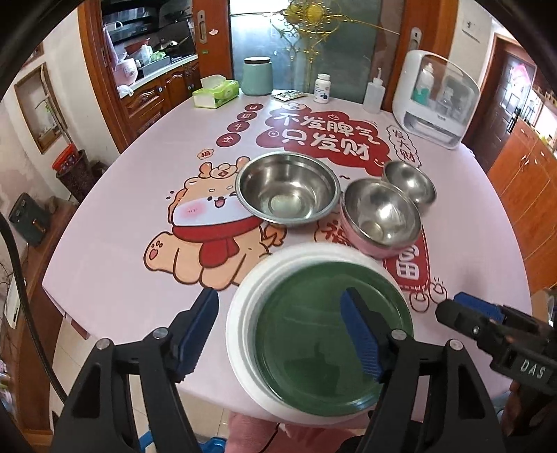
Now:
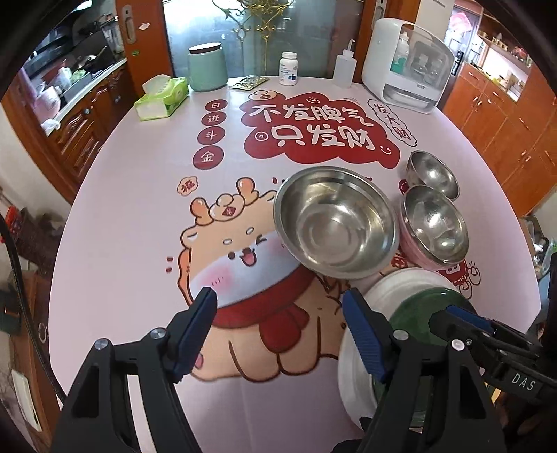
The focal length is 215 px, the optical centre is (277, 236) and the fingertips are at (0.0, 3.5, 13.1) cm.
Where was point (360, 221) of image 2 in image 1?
[314, 198]
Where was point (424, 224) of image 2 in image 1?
[375, 214]
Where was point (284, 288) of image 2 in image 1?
[232, 226]
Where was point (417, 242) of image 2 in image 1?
[348, 219]
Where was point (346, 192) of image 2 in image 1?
[309, 175]
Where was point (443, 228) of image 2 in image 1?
[394, 221]
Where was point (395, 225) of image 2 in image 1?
[333, 202]
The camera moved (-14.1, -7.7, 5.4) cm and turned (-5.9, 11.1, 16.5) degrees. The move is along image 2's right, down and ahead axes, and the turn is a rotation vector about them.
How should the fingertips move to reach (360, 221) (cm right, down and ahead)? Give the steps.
Match in image 1: (314, 198)
Lens distortion: small
Corrected for the turn = (314, 198) rotated by (5.9, -11.1, -16.5) degrees = (257, 172)
Disparity in x = 257 - 360 = -103 px
Pixels from centre = 257 - 277 = -20 px
Depth = (focal length * move right - pixels from centre * move ahead) / disparity = (215 * (-14.1) - (-20) * 5.4) / (-103) = (-3031.5 - (-108)) / (-103) = -2923.5 / (-103) = 28.4 cm
Right of the camera ≈ 11.6 cm
Down from the camera ≈ -2.1 cm
From the fingertips = (right, down, depth) - fingertips = (11.6, -2.1, 28.4) - (0.0, 3.5, 13.1) = (11.6, -5.6, 15.3) cm
Between the fingers? no
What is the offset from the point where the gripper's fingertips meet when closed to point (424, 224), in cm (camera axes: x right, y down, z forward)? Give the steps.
Match in image 1: (375, 214)
Lens distortion: too large to triangulate
Depth ≈ 25.0 cm
Right of the camera ≈ 20.8 cm
Down from the camera ≈ -1.7 cm
From the fingertips = (right, down, depth) - fingertips = (20.8, -1.7, 25.0) - (0.0, 3.5, 13.1) = (20.8, -5.2, 11.9) cm
Between the fingers? no
